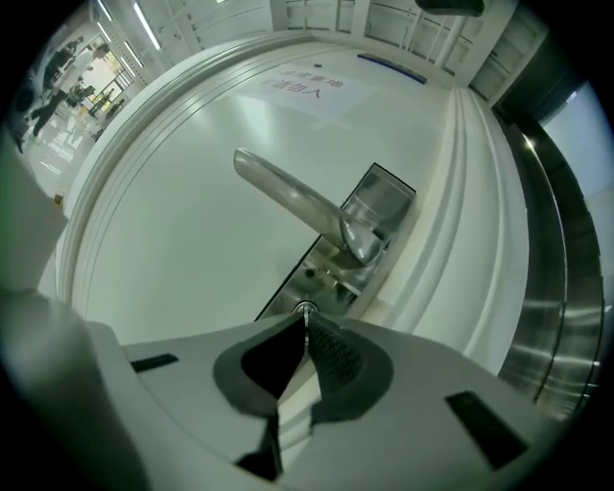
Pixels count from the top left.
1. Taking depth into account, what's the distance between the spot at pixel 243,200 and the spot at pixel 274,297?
12 cm
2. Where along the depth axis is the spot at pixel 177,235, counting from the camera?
16 cm
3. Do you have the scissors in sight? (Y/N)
N
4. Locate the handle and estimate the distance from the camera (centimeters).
289,197, 10 cm
